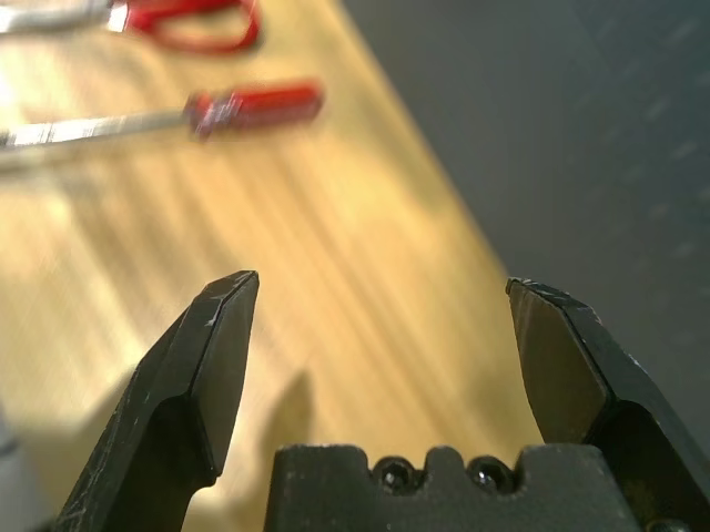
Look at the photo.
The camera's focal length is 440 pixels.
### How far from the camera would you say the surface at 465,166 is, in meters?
Approximately 0.31 m

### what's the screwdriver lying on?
a light wooden surface

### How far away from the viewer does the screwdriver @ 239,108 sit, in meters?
Approximately 0.25 m

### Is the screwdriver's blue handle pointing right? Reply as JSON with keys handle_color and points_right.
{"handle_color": "red", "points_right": true}

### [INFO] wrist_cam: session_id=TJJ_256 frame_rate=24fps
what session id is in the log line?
The session id is TJJ_256.

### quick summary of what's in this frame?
The view looks past an open two-jaw gripper toward a couple of blurry hand tools lying flat near the upper left.

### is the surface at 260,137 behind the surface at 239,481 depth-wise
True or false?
True

